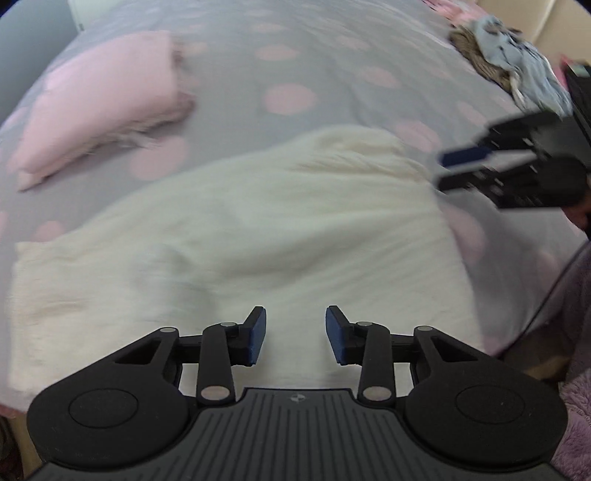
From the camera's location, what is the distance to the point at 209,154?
0.273 metres

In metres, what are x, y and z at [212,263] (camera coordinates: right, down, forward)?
(-0.060, 0.011, 0.193)

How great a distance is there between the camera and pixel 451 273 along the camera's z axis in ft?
0.698

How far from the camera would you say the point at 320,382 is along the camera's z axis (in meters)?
0.179

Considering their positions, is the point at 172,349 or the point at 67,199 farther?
the point at 67,199

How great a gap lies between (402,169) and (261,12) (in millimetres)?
573

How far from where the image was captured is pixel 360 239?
0.213m

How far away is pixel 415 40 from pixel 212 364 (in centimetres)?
73.6

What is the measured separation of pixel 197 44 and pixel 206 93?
0.199 meters

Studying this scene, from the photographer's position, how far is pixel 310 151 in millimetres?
233

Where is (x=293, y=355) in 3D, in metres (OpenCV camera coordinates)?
(-0.002, 0.075, 0.183)

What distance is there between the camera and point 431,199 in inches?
9.42

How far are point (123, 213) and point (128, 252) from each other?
1.58 inches

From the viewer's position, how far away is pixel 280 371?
178 millimetres

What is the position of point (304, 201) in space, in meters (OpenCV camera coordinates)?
(0.006, -0.036, 0.216)

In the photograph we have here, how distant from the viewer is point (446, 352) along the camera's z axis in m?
0.080

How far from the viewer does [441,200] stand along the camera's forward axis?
0.874 feet

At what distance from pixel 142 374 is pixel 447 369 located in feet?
0.275

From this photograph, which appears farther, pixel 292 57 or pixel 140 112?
pixel 292 57

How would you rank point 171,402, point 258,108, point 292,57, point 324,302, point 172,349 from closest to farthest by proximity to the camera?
point 171,402 → point 172,349 → point 324,302 → point 258,108 → point 292,57

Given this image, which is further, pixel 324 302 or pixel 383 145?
pixel 383 145

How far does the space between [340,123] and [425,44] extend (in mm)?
464

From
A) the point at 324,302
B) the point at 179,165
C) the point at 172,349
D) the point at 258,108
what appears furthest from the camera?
the point at 258,108
